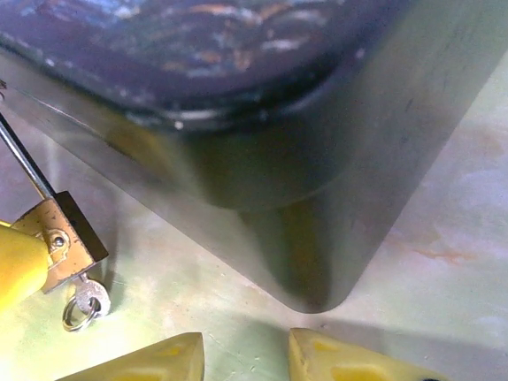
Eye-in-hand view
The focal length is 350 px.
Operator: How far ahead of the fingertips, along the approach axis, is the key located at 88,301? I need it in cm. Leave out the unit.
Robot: 2.6
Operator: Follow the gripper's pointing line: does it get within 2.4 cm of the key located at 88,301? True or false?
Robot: false
